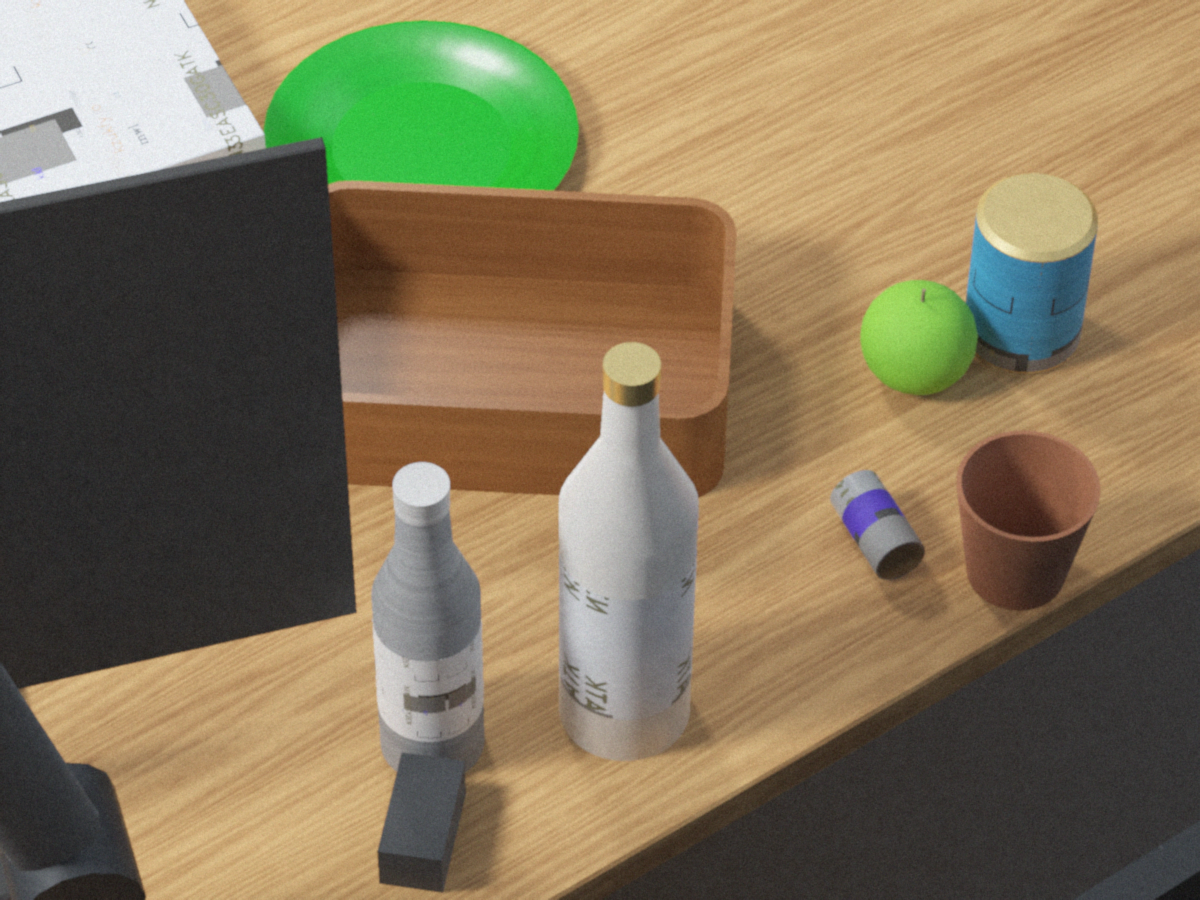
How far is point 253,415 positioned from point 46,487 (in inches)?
4.49

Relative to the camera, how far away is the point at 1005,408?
2363 millimetres

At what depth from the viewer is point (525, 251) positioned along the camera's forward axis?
240.7 centimetres

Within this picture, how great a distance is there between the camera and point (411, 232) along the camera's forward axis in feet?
7.873

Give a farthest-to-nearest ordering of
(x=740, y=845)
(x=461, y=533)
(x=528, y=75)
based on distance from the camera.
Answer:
(x=740, y=845)
(x=528, y=75)
(x=461, y=533)

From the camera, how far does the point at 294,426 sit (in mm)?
2011

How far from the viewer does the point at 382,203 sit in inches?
93.75

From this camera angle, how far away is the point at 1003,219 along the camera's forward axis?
7.595 feet

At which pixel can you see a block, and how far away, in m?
(421, 822), 2.120 m

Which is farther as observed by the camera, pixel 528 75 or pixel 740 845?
pixel 740 845

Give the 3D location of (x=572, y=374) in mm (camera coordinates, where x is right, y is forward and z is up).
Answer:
(-17, 2374, 47)

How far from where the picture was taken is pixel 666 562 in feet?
6.750

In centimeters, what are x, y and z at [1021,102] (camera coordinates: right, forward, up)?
(28.0, 253.6, 23.1)

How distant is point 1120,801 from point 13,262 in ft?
4.544

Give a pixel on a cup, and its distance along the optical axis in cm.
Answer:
(1024, 515), 228.3 cm

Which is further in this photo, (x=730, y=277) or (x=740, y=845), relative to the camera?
(x=740, y=845)

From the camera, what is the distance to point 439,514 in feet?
6.631

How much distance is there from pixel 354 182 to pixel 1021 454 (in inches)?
17.84

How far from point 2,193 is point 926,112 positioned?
0.609 metres
